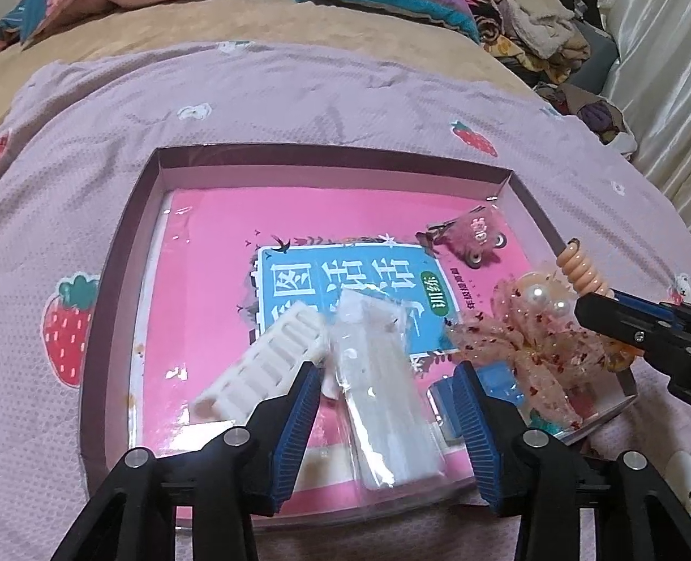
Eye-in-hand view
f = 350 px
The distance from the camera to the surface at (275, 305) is 0.195m.
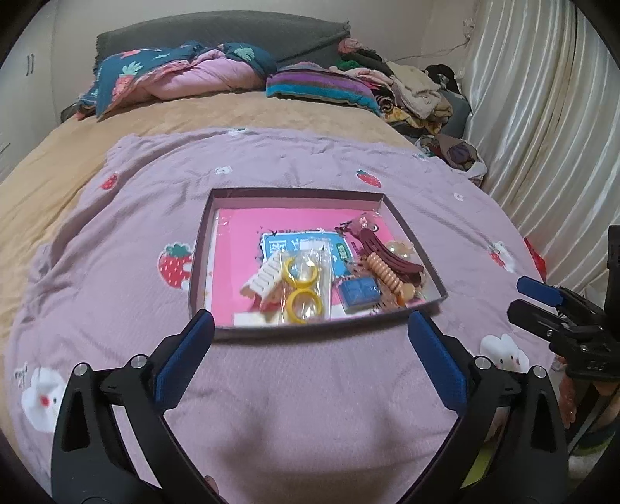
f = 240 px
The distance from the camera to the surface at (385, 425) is 0.184m.
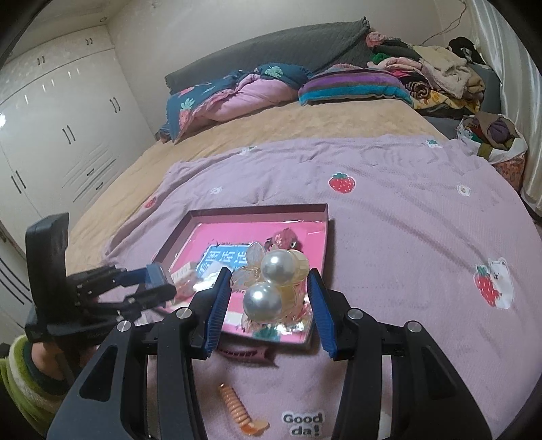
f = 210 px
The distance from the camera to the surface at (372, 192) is 0.361m.
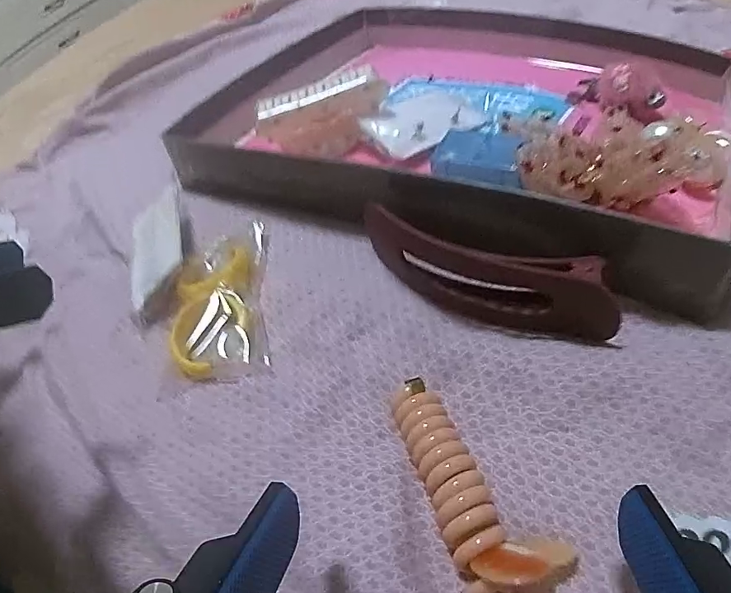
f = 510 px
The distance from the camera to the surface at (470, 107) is 0.281m.
